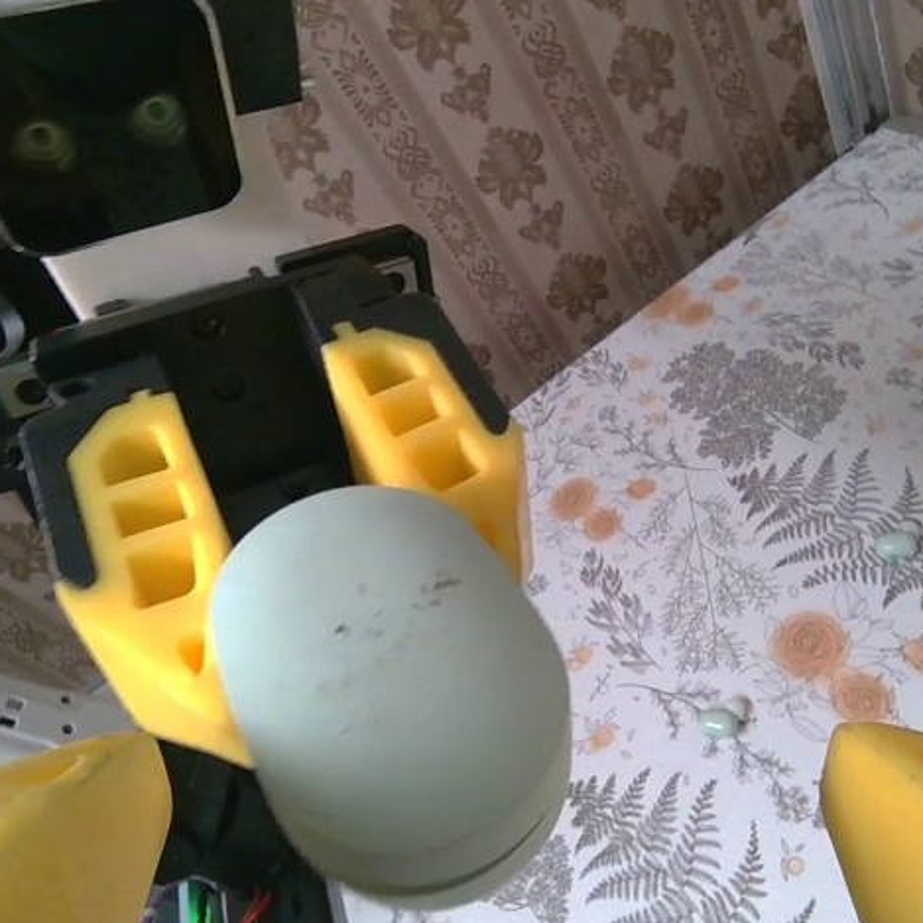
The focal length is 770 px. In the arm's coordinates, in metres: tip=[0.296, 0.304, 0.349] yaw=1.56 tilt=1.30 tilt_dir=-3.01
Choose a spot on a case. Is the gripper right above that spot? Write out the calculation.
Case: pixel (384, 670)
Where the gripper would land: (495, 764)
Offset right in the image ≈ -0.007 m
Offset up in the image ≈ 0.008 m
Image right, in the arm's axes = (cos(yaw), sin(yaw)) = (cos(1.56), sin(1.56)) = (0.011, 1.000)
Image up, in the arm's axes = (-sin(yaw), cos(yaw)) = (-1.000, 0.011)
Move = offset right × image right + offset up × image up = -0.007 × (0.011, 1.000) + 0.008 × (-1.000, 0.011) = (-0.008, -0.007) m
Goal = tip + move = (0.296, 0.304) + (-0.008, -0.007) = (0.288, 0.297) m
Length of the move = √((-0.008)² + (-0.007)²) = 0.011 m
Lined up (within 0.02 m)? 0.011 < 0.02, so yes
